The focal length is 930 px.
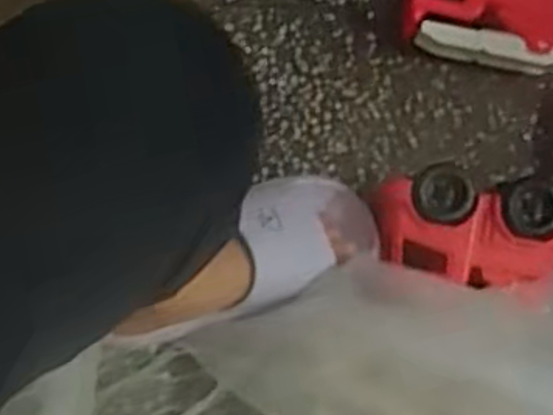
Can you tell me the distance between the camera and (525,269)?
0.745m

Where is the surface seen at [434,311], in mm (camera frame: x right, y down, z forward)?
(109, 73, 659)

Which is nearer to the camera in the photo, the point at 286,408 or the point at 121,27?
the point at 121,27

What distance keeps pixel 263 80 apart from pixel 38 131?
0.406m

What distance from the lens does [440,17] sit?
805 millimetres

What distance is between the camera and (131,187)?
18.99 inches

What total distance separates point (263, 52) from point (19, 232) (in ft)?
1.406

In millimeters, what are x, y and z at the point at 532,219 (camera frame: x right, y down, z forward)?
(194, 10, 731)

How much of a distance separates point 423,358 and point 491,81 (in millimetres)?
301

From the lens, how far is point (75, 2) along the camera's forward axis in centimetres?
43.9

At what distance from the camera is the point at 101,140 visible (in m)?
0.468

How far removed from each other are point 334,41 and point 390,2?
6.2cm

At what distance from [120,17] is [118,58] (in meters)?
0.020

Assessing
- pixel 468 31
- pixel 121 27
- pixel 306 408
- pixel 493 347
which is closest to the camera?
pixel 121 27

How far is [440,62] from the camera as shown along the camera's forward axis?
2.809ft

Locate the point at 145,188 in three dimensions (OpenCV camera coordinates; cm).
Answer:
(-6.9, -1.0, 48.5)

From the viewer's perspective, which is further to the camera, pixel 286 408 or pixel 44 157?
pixel 286 408

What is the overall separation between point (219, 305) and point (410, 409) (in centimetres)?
16.2

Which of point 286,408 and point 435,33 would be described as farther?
point 435,33

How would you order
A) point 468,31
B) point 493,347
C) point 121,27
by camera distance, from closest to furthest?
1. point 121,27
2. point 493,347
3. point 468,31

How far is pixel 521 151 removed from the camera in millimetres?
838

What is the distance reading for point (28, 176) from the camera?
465mm

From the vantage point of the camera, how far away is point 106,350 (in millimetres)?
745
